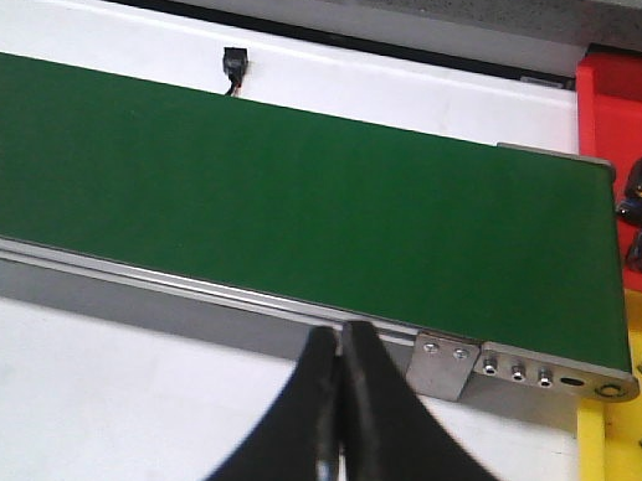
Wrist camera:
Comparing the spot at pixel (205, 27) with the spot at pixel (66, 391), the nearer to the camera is the spot at pixel (66, 391).
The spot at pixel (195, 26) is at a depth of 59 centimeters.
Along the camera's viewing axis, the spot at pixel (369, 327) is 11 centimeters out.
